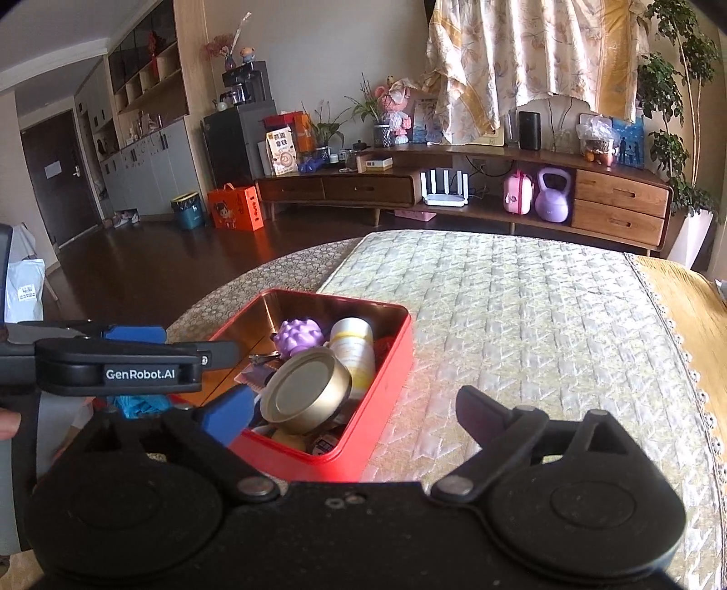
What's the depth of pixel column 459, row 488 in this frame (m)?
~0.054 m
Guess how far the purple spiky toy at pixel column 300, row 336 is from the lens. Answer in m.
~0.333 m
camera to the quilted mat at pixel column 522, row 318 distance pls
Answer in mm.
~386 mm
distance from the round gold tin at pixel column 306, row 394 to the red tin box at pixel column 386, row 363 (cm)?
~7.0 cm
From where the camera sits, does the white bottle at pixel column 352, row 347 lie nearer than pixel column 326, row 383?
no
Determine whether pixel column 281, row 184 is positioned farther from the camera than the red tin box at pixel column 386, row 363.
yes
